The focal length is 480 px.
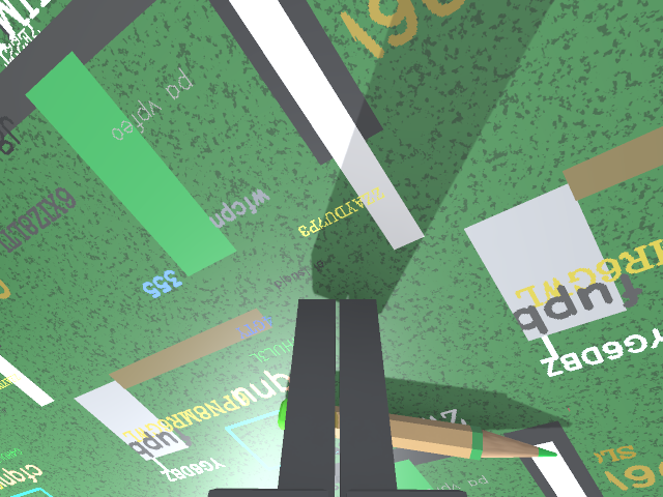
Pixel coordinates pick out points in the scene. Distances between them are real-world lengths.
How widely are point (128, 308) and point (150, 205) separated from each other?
0.139 ft

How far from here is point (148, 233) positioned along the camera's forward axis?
0.140 meters

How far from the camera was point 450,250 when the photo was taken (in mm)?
126

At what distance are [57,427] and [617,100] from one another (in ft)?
0.754

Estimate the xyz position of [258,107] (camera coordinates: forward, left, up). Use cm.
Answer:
(11.4, 1.7, 3.3)

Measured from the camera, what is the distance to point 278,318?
14.9 centimetres

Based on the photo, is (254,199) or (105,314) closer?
(254,199)

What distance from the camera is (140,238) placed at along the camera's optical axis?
142 mm

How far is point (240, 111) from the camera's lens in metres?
0.116

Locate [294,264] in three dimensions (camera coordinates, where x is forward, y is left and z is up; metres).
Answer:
(0.137, 0.010, -0.005)

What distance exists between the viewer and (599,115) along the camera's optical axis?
0.103 meters

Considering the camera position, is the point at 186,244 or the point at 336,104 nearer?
the point at 336,104

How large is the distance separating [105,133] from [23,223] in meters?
0.046

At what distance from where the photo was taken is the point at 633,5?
91 mm

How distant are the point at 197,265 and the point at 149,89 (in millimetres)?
51

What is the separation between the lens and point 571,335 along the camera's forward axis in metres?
0.134

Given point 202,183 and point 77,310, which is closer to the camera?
point 202,183
